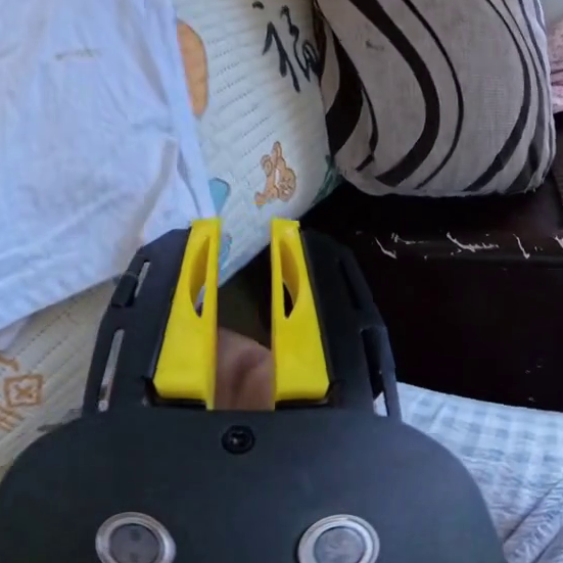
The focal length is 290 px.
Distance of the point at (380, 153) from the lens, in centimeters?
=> 29.4cm.
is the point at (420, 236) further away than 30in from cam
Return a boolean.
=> False
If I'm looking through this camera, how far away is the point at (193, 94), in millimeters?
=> 194mm.
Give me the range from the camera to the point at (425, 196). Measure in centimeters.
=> 33.9cm.
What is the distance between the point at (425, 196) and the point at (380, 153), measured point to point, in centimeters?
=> 9.5cm.
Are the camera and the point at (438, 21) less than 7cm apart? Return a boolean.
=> False
